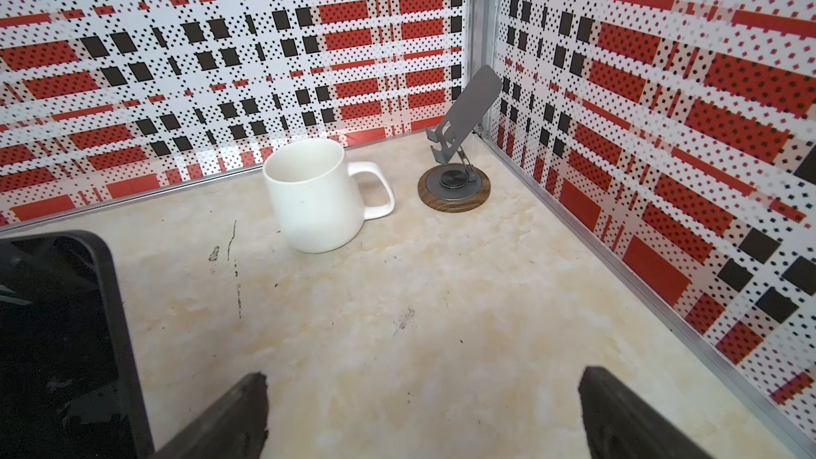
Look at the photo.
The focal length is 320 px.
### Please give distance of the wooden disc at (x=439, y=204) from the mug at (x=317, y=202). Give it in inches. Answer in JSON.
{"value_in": 5.7}

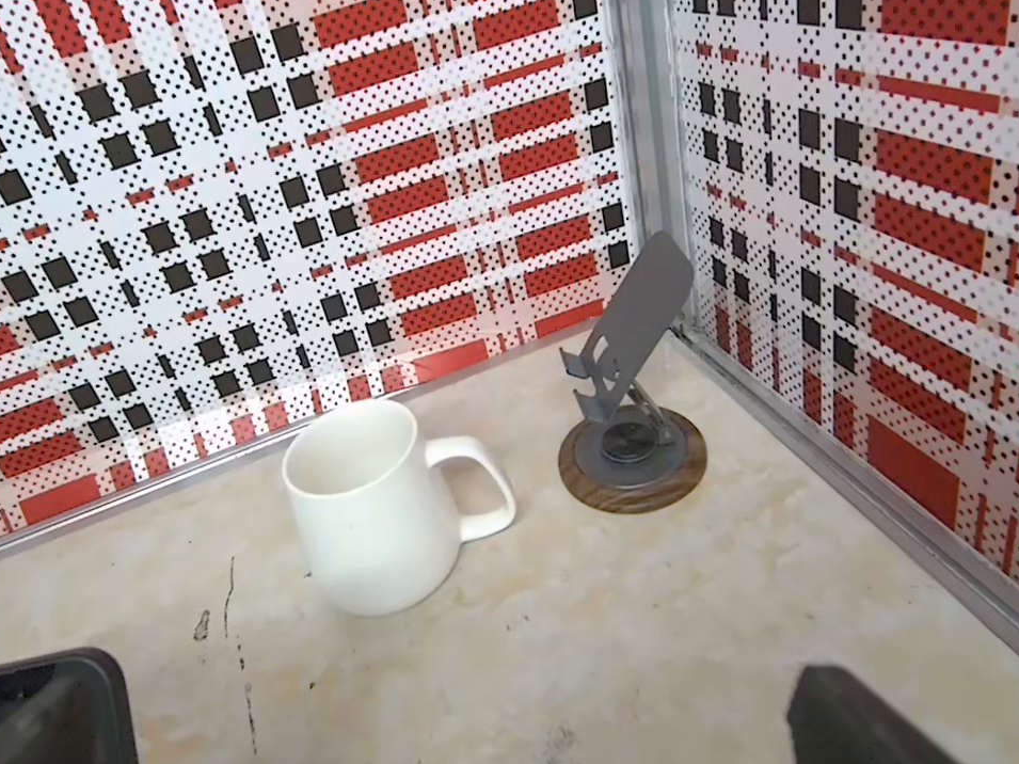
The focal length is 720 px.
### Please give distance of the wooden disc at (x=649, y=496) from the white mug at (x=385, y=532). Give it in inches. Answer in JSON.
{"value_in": 6.4}

